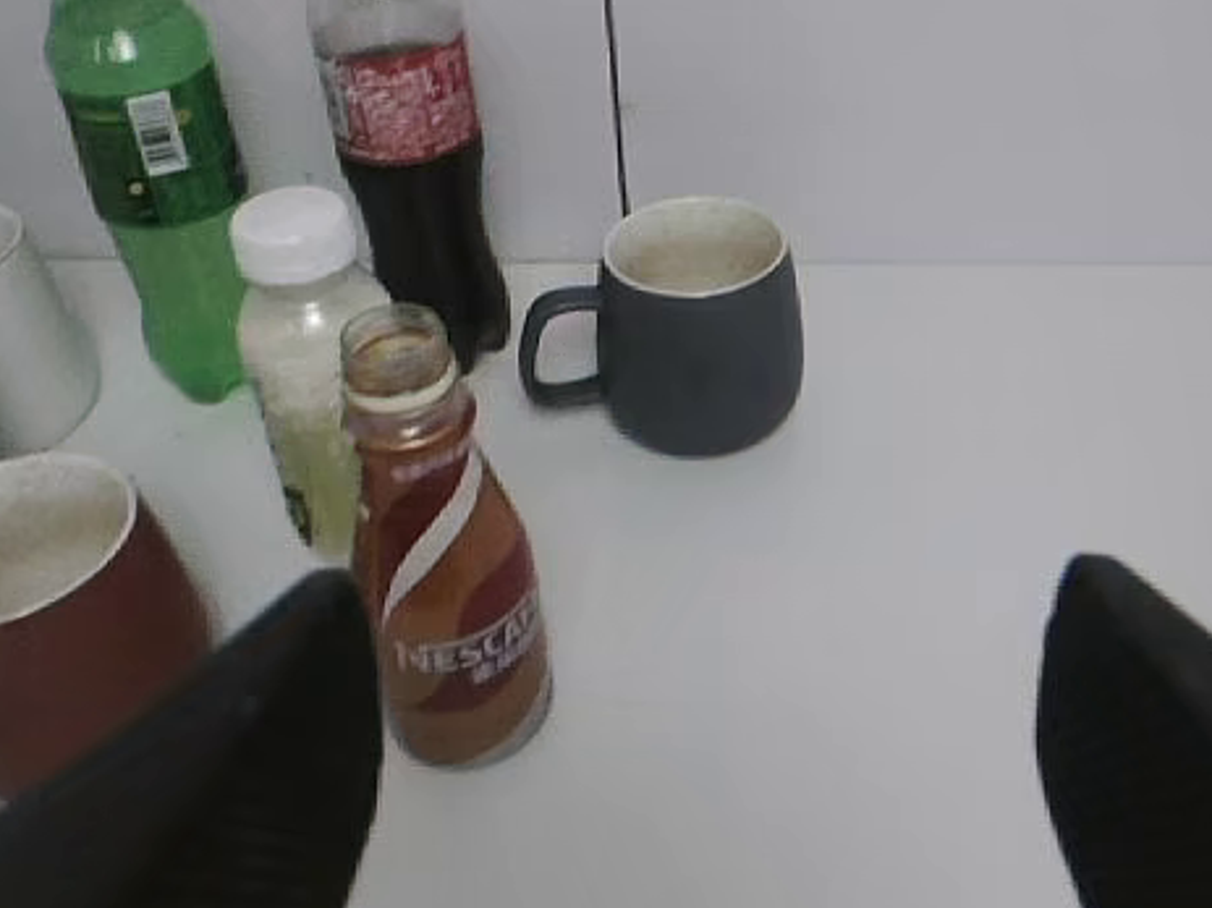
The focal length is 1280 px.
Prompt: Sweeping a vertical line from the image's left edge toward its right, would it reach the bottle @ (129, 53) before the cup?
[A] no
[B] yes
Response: [B] yes

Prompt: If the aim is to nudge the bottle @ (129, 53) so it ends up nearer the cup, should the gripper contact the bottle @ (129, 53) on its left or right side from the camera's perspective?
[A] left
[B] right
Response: [A] left

